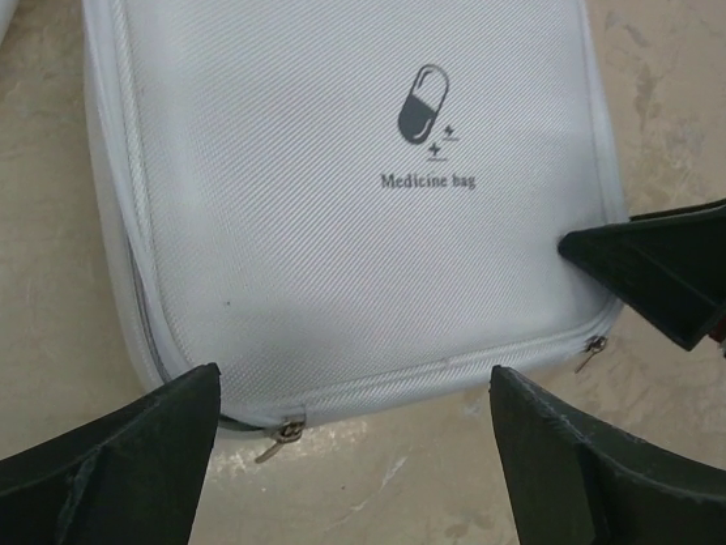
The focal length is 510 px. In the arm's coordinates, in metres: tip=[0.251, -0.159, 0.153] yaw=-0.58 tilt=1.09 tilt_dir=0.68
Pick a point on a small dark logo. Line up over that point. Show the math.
Small dark logo: at (427, 96)
Spot straight below the gripper: (293, 374)
Offset right in the picture ~ 0.055 m
Offset up in the picture ~ 0.124 m
Picture right, in the arm's axes = (cos(yaw), sin(yaw)) = (cos(-0.58), sin(-0.58)) = (0.836, -0.548)
Picture up, in the arm's axes = (-sin(yaw), cos(yaw)) = (0.548, 0.836)
Move = offset right * picture right + offset up * picture up = 0.055 * (0.836, -0.548) + 0.124 * (0.548, 0.836) = (0.114, 0.074) m
Goal = tip + move = (0.251, -0.159) + (0.114, 0.074) = (0.365, -0.085) m
Length of the move = sqrt(0.114**2 + 0.074**2) = 0.136 m
Lined up before the move (within 0.02 m)? 0.136 >= 0.02, so no
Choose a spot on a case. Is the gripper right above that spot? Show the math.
Case: at (349, 162)
Spot straight below the gripper: (293, 374)
Offset right in the picture ~ 0.018 m
Offset up in the picture ~ 0.085 m
Picture right, in the arm's axes = (cos(yaw), sin(yaw)) = (cos(-0.58), sin(-0.58)) = (0.836, -0.548)
Picture up, in the arm's axes = (-sin(yaw), cos(yaw)) = (0.548, 0.836)
Move = offset right * picture right + offset up * picture up = 0.018 * (0.836, -0.548) + 0.085 * (0.548, 0.836) = (0.062, 0.061) m
Goal = tip + move = (0.251, -0.159) + (0.062, 0.061) = (0.313, -0.098) m
Length of the move = sqrt(0.062**2 + 0.061**2) = 0.087 m
Lined up (within 0.02 m)? 0.087 >= 0.02, so no
